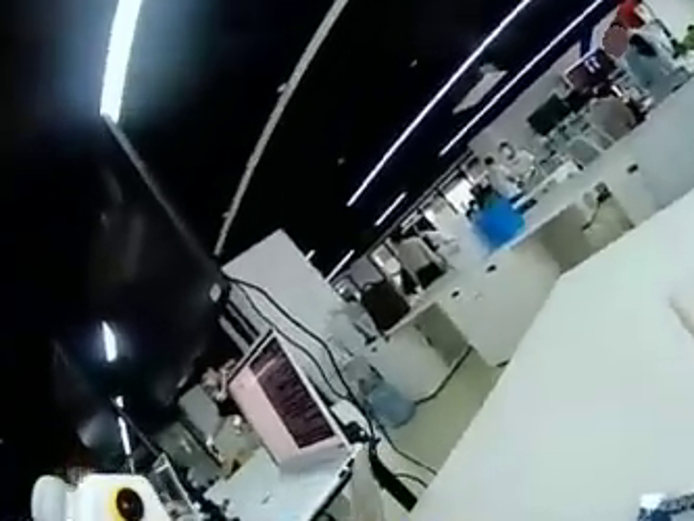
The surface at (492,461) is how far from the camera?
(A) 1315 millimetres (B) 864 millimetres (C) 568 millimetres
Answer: C
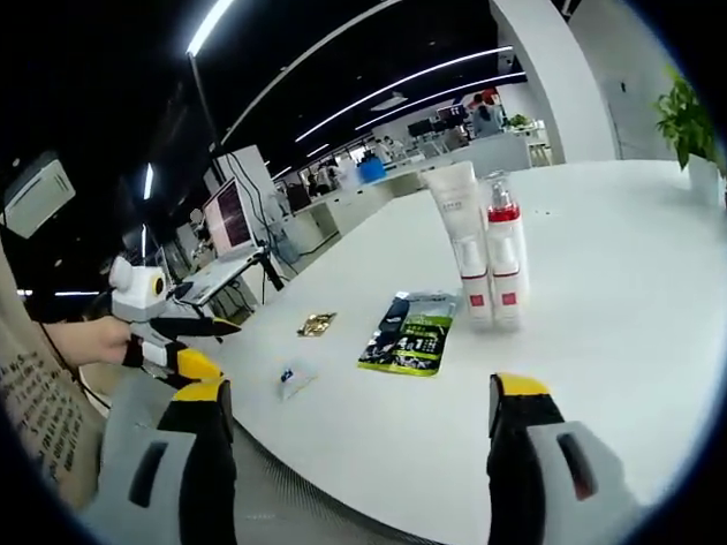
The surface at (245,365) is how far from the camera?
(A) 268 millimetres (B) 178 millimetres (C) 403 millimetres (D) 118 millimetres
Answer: C
